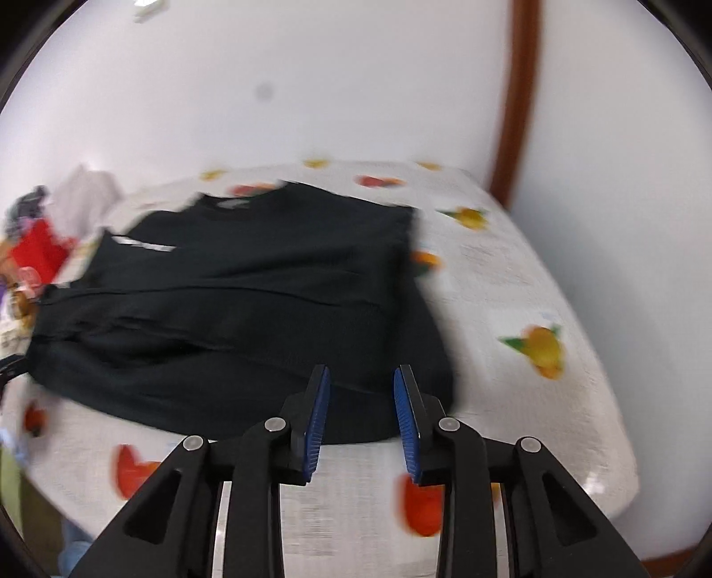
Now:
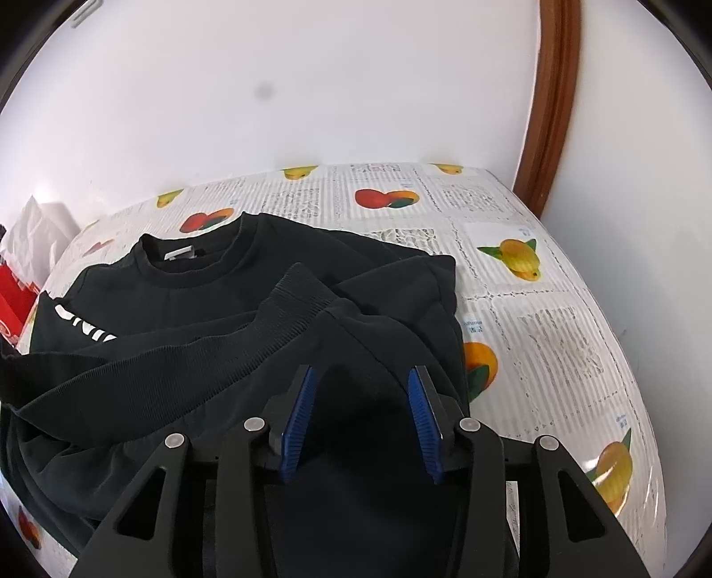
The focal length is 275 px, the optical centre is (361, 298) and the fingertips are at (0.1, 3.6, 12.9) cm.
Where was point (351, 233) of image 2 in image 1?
[359, 199]
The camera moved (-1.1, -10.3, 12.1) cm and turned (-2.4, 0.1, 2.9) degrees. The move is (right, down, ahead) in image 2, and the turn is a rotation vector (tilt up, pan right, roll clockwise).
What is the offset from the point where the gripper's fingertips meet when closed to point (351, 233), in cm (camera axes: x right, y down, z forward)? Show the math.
Same point in image 1: (359, 199)
Lens distortion: too large to triangulate
Depth ≈ 26.9 cm
Right of the camera ≈ -0.9 cm
Down from the camera ≈ -6.5 cm
Offset = (right, down, depth) - fingertips = (-0.9, -6.5, 26.9) - (0.1, 3.6, 12.9) = (-1.0, -10.1, 14.0) cm
Would closing now pinch that exact spot? no
